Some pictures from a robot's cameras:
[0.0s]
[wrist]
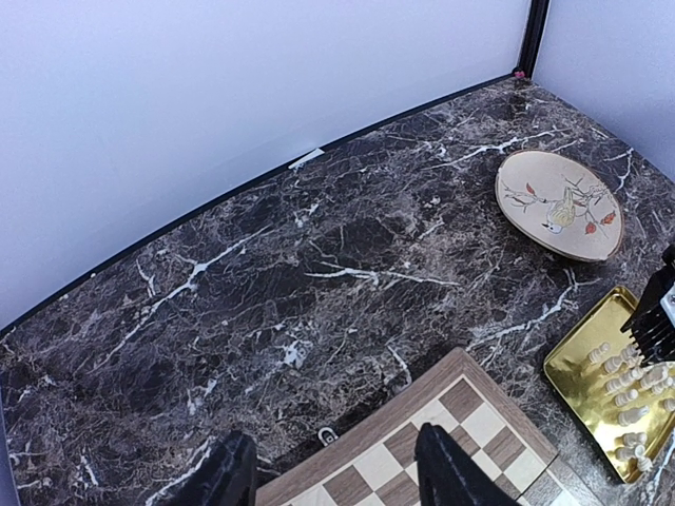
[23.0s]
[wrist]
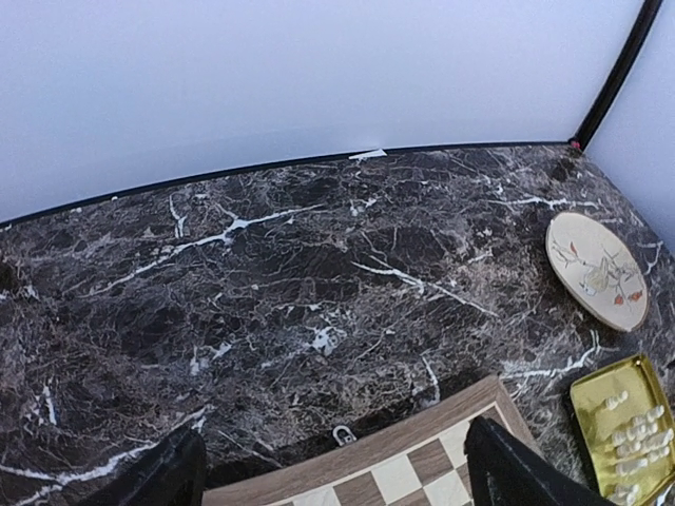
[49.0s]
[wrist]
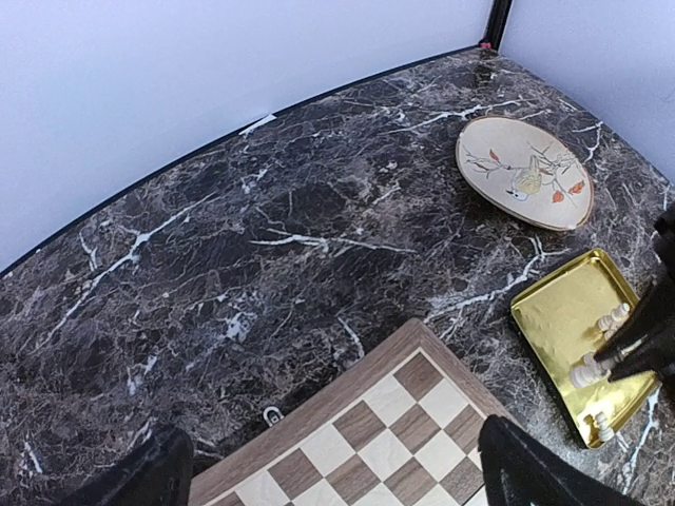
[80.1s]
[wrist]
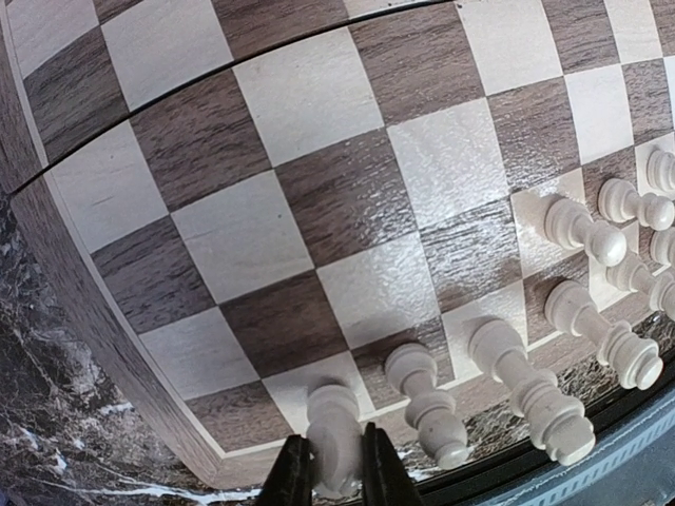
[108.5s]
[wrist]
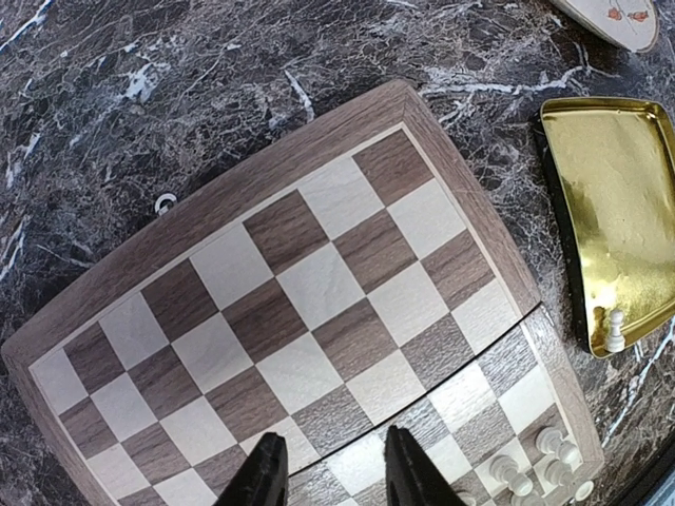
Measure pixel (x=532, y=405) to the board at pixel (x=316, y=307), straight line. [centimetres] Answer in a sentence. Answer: Measured point to point, pixel (x=532, y=405) and the board at pixel (x=316, y=307) are 13.3 cm apart.
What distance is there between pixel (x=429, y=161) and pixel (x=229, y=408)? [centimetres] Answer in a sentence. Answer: Pixel (x=429, y=161) and pixel (x=229, y=408) are 15.6 cm apart.
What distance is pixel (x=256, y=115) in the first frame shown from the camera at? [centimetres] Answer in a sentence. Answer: The distance from the camera to pixel (x=256, y=115) in the first frame shown is 45.4 cm.
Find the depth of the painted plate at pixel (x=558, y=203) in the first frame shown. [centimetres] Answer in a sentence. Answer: The painted plate at pixel (x=558, y=203) in the first frame shown appears at a camera distance of 42.1 cm.
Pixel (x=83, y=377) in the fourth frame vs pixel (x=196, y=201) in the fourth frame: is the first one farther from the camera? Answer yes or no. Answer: Yes
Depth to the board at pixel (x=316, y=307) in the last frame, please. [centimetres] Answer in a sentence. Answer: The range from the camera to the board at pixel (x=316, y=307) in the last frame is 16.5 cm.
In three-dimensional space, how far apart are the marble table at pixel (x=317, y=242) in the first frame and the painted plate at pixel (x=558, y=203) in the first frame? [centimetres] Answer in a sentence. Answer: In the real scene, the marble table at pixel (x=317, y=242) in the first frame and the painted plate at pixel (x=558, y=203) in the first frame are separated by 32.9 cm, point to point.
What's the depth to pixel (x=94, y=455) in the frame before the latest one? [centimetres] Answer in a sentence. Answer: The photo places pixel (x=94, y=455) in the frame before the latest one at a depth of 15.5 cm.
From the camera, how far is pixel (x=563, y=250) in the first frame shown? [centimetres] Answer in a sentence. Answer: From where the picture was taken, pixel (x=563, y=250) in the first frame shown is about 36.8 cm away.
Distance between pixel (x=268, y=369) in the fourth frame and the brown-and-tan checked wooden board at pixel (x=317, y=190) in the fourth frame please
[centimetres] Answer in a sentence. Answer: Measured point to point, pixel (x=268, y=369) in the fourth frame and the brown-and-tan checked wooden board at pixel (x=317, y=190) in the fourth frame are 5.8 cm apart.
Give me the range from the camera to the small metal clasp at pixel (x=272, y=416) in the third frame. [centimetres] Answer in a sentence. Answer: In camera coordinates, the small metal clasp at pixel (x=272, y=416) in the third frame has a depth of 27.8 cm.
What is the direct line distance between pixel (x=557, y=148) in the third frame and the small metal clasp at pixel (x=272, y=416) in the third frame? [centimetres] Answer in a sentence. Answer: The distance separating pixel (x=557, y=148) in the third frame and the small metal clasp at pixel (x=272, y=416) in the third frame is roughly 49.5 cm.
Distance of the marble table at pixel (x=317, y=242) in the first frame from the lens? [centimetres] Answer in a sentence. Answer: The distance between the lens and the marble table at pixel (x=317, y=242) in the first frame is 42.9 cm.
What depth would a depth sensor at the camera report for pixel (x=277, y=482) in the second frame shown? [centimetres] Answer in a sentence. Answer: Measured from the camera, pixel (x=277, y=482) in the second frame shown is 22.1 cm away.
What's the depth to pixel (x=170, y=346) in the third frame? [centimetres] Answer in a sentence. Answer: The estimated depth of pixel (x=170, y=346) in the third frame from the camera is 31.1 cm.
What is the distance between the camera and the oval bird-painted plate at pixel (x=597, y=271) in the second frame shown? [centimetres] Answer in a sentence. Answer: The camera's distance to the oval bird-painted plate at pixel (x=597, y=271) in the second frame shown comes out to 41.2 cm.
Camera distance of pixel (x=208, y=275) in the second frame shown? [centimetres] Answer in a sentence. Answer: The camera is separated from pixel (x=208, y=275) in the second frame shown by 34.9 cm.
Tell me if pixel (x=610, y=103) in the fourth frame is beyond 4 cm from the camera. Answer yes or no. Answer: Yes
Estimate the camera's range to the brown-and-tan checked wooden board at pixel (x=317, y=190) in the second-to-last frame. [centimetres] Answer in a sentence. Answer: The z-distance from the camera to the brown-and-tan checked wooden board at pixel (x=317, y=190) in the second-to-last frame is 9.2 cm.
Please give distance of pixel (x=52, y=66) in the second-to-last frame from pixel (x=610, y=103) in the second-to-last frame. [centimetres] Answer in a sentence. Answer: The distance separating pixel (x=52, y=66) in the second-to-last frame and pixel (x=610, y=103) in the second-to-last frame is roughly 17.4 cm.
